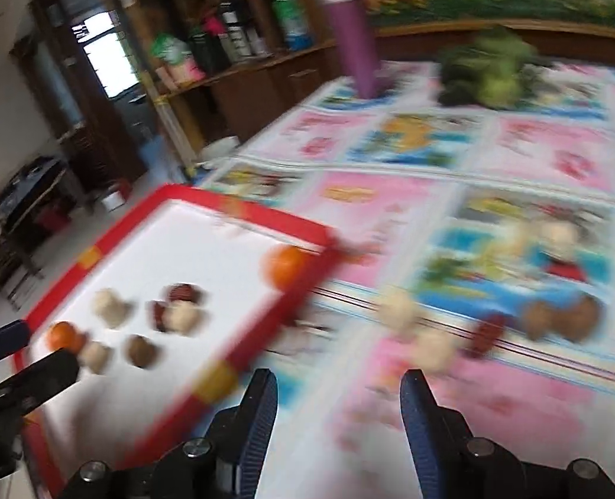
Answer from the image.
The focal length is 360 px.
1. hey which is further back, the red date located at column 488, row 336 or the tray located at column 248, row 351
tray
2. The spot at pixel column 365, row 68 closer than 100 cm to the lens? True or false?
true
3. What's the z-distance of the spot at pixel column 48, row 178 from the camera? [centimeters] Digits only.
286.2
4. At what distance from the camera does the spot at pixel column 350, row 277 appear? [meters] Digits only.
0.237
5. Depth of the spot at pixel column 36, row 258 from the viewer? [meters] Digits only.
3.054
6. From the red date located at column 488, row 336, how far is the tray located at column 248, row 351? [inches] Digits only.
5.1
